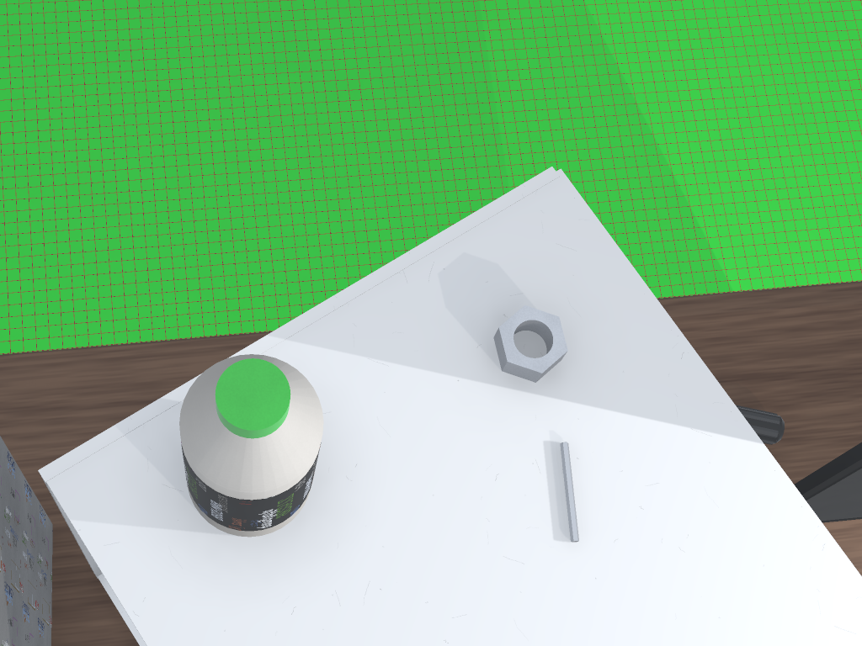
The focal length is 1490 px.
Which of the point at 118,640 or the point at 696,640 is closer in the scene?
the point at 696,640

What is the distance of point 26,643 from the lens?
0.857 metres

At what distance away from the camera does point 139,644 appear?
97.6cm

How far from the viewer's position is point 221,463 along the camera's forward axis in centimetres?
62.2

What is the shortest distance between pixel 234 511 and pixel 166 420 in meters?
0.088

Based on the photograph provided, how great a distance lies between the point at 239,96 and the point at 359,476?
1389 millimetres

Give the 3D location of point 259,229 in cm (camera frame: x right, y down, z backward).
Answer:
(-22.9, -12.5, -199.5)

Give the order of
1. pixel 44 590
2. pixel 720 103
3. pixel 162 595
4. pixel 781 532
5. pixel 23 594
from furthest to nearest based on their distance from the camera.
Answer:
pixel 720 103, pixel 44 590, pixel 23 594, pixel 781 532, pixel 162 595

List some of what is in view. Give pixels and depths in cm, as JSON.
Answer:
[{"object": "nut", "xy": [535, 325], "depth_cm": 76.7}]

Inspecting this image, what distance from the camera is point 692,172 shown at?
2102mm

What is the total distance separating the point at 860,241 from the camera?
2.100 metres

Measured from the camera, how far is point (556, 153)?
2085mm

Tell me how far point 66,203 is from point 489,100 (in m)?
0.598

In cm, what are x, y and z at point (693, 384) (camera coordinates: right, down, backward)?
(13.6, 3.2, -77.8)

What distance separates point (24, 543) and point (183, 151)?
1.215 m

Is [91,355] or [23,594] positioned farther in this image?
[91,355]

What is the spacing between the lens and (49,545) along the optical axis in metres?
0.978

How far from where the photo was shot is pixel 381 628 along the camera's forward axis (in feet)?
2.354
